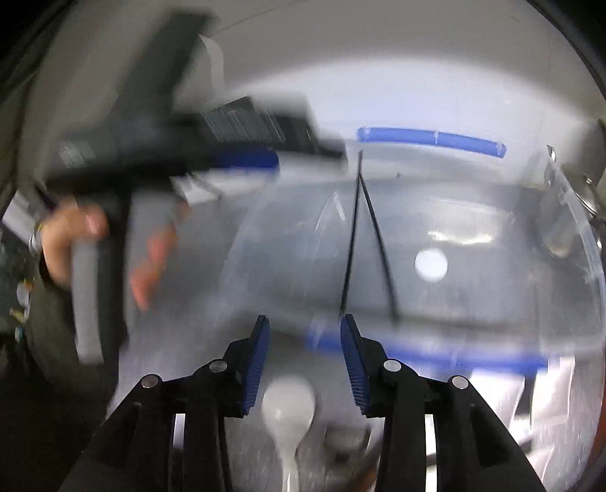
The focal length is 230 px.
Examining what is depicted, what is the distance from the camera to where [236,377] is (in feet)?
0.235

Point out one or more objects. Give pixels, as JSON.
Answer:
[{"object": "clear plastic bin", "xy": [567, 242]}]

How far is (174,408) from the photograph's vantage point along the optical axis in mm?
59

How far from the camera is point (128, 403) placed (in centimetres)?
4.8

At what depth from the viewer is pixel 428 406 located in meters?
0.058
